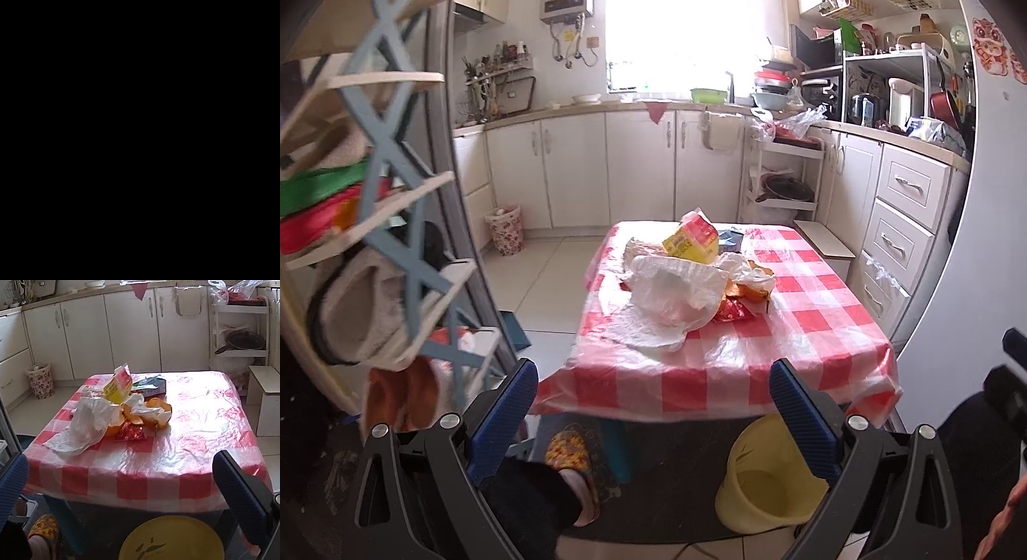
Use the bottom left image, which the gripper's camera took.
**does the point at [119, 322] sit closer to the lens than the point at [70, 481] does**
no

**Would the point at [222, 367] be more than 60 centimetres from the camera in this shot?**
yes

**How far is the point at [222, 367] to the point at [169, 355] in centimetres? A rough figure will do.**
42 centimetres

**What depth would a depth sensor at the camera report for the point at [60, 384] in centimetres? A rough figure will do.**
188 centimetres

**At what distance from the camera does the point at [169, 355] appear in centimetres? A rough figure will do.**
160 centimetres

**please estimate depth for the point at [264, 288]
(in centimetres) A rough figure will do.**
108 centimetres

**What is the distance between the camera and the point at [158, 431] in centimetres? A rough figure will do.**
51 centimetres

